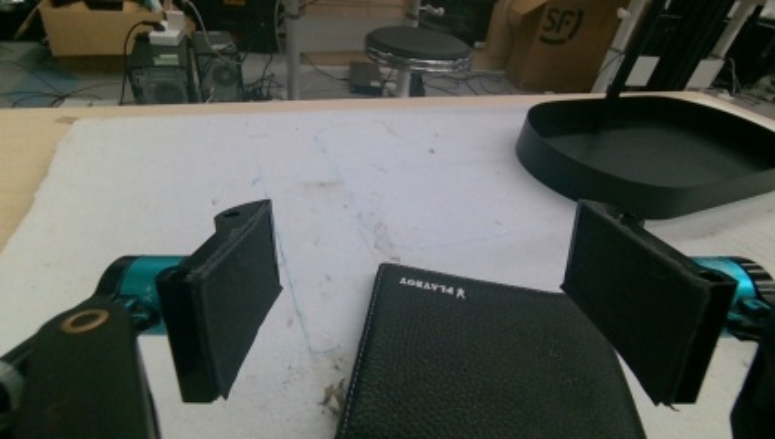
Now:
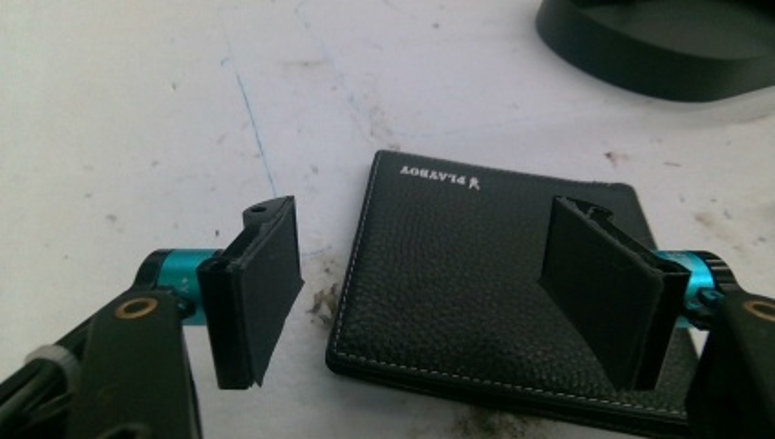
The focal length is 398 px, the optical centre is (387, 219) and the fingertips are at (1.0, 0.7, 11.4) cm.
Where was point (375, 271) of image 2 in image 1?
[377, 369]
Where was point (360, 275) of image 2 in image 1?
[365, 372]
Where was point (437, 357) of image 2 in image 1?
out of view
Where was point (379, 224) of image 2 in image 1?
[381, 327]
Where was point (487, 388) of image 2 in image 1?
out of view
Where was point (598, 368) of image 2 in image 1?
out of view
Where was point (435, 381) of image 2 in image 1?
out of view
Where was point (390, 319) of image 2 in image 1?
[388, 411]
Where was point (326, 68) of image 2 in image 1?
[339, 188]
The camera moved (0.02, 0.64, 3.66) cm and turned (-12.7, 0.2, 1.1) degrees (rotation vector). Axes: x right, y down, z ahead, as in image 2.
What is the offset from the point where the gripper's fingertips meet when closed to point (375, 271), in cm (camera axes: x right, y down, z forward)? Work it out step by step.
In image 1: (377, 369)
Lens distortion: small
With the camera's turn undone = (377, 369) rotated by (12.7, -0.2, -1.1) degrees = (378, 275)
Shift in y = 275 − 271 = 4 px, too small to triangulate
Estimated depth ≈ 14.2 cm
Right of the camera = (x − centre x) × depth / focal length = (375 − 387) × 14.2 / 398 = -0.4 cm
Down from the camera = (y − centre y) × depth / focal length = (271 − 219) × 14.2 / 398 = 1.9 cm
Offset = (right, down, depth) − fingertips = (-0.4, 1.9, 14.2) − (1.0, 0.7, 11.4) = (-1.4, 1.2, 2.8) cm
Between the fingers? no
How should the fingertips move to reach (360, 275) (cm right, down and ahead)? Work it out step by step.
In image 1: (365, 372)
Lens distortion: small
With the camera's turn undone = (365, 372) rotated by (12.7, -0.2, -1.1) degrees = (367, 278)
Shift in x = 367 − 360 = 7 px, too small to triangulate
Estimated depth ≈ 14.0 cm
Right of the camera = (x − centre x) × depth / focal length = (360 − 387) × 14.0 / 398 = -0.9 cm
Down from the camera = (y − centre y) × depth / focal length = (275 − 219) × 14.0 / 398 = 2.0 cm
Offset = (right, down, depth) − fingertips = (-0.9, 2.0, 14.0) − (1.0, 0.7, 11.4) = (-1.9, 1.3, 2.6) cm
Between the fingers? no
